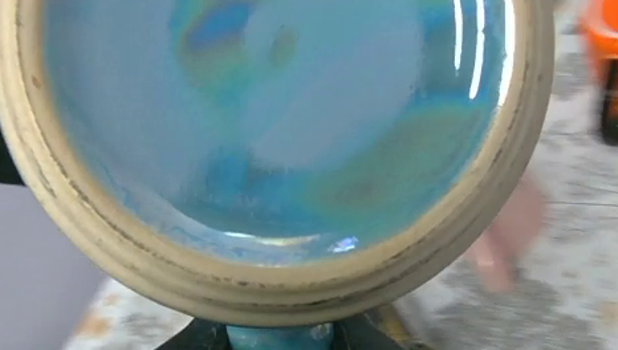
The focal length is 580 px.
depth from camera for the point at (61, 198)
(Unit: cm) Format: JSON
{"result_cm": 8}
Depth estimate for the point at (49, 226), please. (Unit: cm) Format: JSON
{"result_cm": 72}
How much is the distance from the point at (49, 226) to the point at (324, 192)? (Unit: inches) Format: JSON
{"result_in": 28}
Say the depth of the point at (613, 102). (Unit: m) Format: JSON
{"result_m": 0.40}
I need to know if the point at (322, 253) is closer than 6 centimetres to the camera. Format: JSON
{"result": false}
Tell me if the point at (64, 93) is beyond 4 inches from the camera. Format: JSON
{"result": false}
